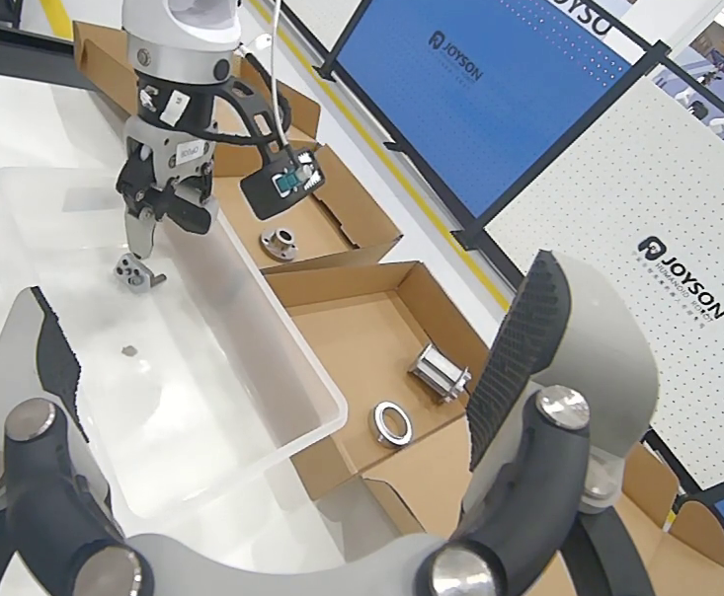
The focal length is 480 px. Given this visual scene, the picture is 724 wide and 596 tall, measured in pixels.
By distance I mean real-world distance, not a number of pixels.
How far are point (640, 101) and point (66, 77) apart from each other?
955mm

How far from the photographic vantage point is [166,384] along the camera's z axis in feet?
1.317

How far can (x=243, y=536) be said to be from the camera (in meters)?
0.371

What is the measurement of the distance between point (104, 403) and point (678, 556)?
0.534 metres

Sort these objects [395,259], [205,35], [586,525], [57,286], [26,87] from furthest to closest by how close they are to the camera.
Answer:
[395,259], [26,87], [57,286], [205,35], [586,525]

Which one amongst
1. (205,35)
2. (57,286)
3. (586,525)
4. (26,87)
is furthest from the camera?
(26,87)

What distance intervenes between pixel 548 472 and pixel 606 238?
95.0cm

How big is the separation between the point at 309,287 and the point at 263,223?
0.341ft

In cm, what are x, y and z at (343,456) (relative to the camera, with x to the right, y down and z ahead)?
(-1.7, 12.8, 39.2)

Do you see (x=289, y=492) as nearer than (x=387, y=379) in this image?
Yes

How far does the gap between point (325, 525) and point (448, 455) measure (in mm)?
122

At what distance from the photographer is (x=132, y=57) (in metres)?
0.282

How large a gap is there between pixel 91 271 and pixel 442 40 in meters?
0.968

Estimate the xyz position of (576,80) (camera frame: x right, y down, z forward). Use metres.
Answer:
(0.432, -0.426, 0.933)

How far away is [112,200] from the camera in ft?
1.390

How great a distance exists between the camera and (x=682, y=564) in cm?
47.4

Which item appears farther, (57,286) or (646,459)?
(646,459)

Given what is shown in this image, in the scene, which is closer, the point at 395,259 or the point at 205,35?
the point at 205,35

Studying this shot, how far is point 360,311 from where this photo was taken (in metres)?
0.631

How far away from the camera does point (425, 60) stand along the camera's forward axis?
108.5 cm

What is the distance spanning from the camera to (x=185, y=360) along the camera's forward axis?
0.424m

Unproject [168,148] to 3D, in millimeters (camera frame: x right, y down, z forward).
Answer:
(-143, -105, 324)

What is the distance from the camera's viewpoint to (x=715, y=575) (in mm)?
468
